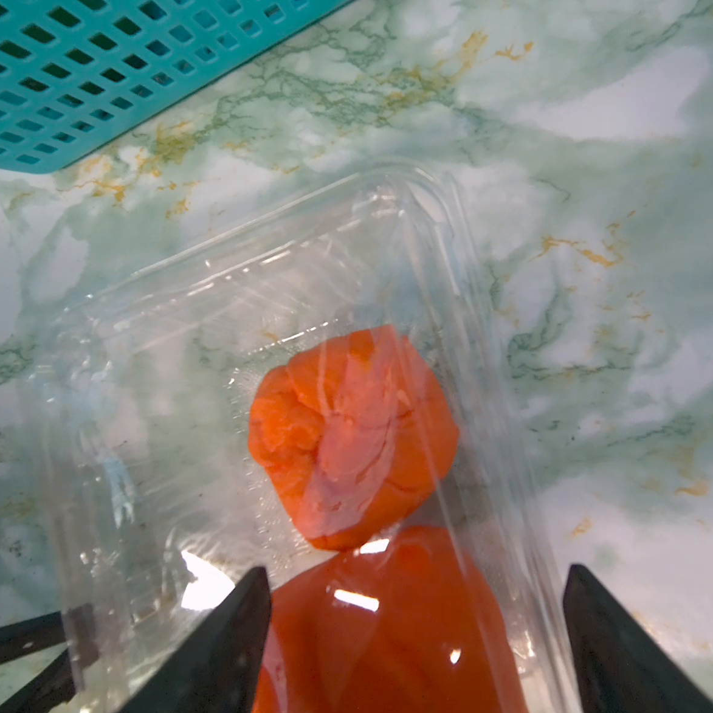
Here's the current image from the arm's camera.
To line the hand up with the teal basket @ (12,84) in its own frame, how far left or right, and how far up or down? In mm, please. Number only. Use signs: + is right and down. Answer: -143, -104
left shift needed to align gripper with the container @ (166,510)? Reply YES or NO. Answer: YES
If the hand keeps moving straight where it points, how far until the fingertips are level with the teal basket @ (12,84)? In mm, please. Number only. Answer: 109
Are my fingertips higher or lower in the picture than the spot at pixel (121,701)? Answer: higher
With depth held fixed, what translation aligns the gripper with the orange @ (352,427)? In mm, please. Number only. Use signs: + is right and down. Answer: -15, -21
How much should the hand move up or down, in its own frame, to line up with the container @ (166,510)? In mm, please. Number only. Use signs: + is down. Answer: 51
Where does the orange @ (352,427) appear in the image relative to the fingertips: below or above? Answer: above
